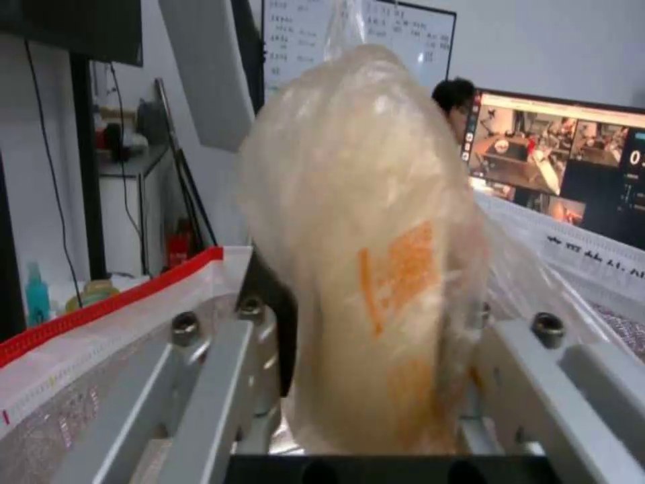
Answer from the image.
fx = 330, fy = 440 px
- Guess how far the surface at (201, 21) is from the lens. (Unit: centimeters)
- ~137.0 cm
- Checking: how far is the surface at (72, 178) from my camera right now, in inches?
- ~44.7 in
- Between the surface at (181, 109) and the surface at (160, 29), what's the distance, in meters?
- ~0.441 m
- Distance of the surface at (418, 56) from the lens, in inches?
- ~109.5 in
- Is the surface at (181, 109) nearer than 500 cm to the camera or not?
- yes
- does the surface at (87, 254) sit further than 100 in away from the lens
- no
